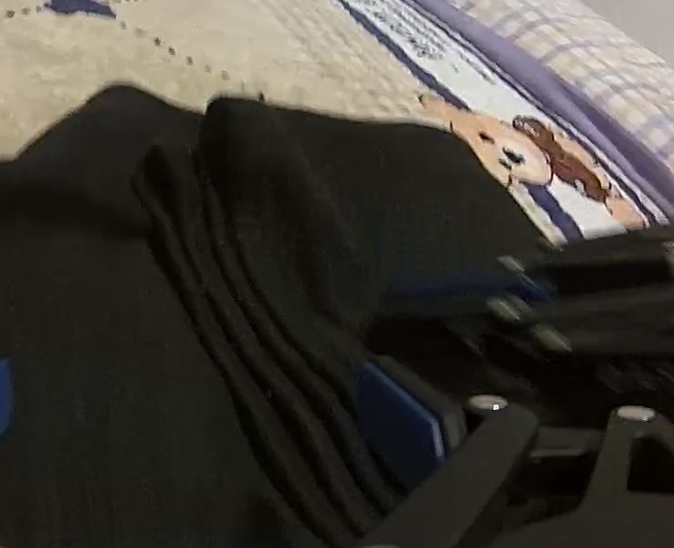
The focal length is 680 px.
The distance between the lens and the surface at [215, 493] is 17.6 centimetres.
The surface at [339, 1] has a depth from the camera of 75.8 centimetres.
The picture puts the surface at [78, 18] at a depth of 41.8 centimetres.
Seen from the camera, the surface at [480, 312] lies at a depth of 20.2 centimetres.
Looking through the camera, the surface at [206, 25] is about 51.7 centimetres away.
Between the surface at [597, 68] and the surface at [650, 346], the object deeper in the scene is the surface at [597, 68].
